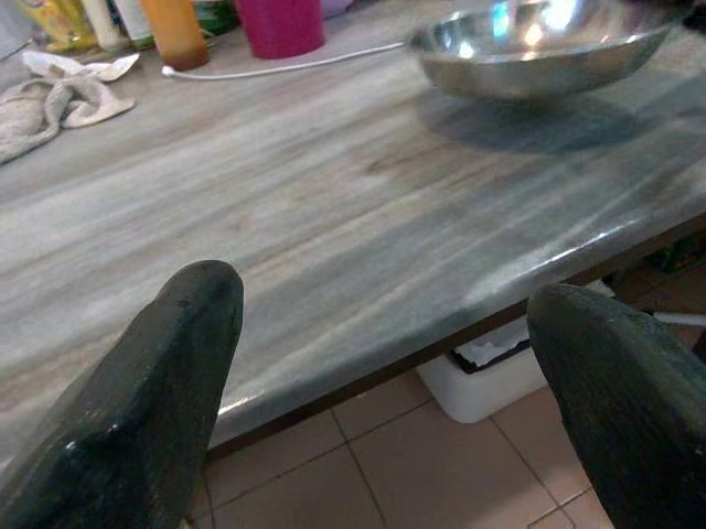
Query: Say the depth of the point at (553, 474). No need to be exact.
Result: Maybe 32in.
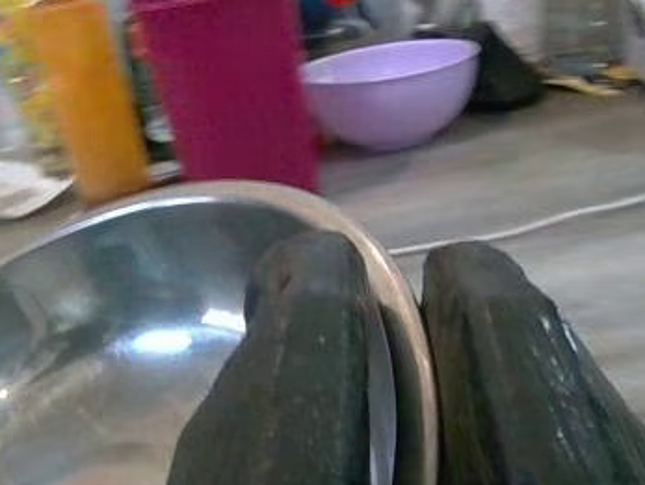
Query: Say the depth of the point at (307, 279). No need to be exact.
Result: Maybe 3in.
